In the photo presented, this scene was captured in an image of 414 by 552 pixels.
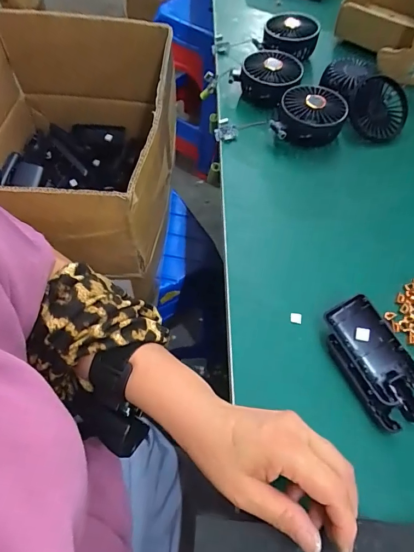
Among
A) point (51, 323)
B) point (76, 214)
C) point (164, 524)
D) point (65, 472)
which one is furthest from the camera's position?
point (164, 524)

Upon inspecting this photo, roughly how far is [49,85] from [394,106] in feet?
1.84

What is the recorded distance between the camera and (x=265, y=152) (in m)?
0.49

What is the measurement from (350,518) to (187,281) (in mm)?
536

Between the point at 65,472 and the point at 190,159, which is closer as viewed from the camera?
the point at 65,472

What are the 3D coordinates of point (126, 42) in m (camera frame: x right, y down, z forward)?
(-0.123, -0.353, 0.571)

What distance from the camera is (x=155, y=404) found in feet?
0.94

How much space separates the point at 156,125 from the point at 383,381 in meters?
0.35

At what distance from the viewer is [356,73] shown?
0.54 m

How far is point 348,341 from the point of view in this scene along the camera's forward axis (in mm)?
350

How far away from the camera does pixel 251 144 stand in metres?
0.51

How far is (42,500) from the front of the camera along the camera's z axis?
0.659ft

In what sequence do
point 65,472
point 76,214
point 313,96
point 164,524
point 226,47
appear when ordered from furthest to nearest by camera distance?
point 226,47 > point 313,96 > point 164,524 > point 76,214 > point 65,472

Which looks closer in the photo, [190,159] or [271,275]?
[271,275]

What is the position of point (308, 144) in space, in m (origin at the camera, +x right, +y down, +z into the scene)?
(0.138, -0.180, 0.516)

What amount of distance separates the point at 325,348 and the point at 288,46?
1.546ft

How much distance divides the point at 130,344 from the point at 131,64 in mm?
490

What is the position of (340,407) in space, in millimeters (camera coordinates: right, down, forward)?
(124, 122, 349)

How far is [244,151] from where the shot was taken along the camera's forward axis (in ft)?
1.66

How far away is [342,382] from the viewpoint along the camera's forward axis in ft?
1.15

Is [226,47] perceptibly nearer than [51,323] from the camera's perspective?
No

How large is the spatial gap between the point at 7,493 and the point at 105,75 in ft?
2.04

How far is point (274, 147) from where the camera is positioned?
510mm
